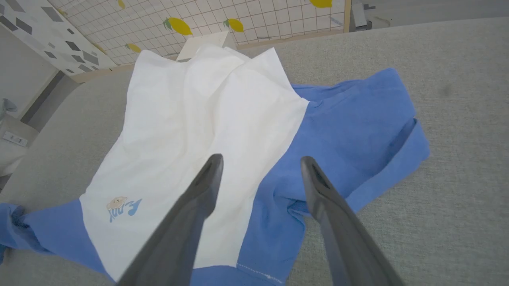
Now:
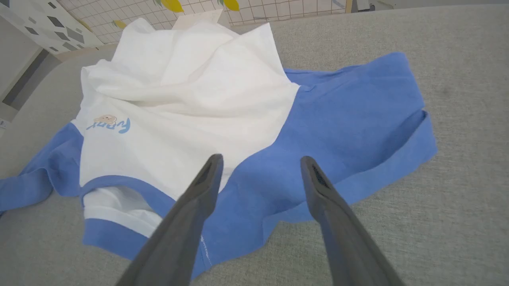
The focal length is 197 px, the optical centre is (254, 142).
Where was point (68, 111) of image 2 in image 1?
[92, 127]
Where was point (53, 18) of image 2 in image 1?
[71, 43]
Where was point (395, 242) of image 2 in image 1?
[393, 234]
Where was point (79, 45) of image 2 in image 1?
[94, 66]
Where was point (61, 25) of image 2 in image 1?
[78, 49]
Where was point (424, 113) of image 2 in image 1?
[415, 120]
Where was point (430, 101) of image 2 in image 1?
[419, 109]
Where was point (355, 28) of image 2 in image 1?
[350, 46]
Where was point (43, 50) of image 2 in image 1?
[59, 72]
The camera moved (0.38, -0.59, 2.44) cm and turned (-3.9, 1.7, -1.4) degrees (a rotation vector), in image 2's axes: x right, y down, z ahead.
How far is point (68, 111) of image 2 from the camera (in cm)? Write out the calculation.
In image 1: (92, 127)
Lens distortion: too large to triangulate
Depth by eye ≈ 32.8 cm
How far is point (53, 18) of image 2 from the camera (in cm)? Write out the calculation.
In image 1: (71, 43)
Lens distortion: too large to triangulate
Depth by eye ≈ 96.7 cm
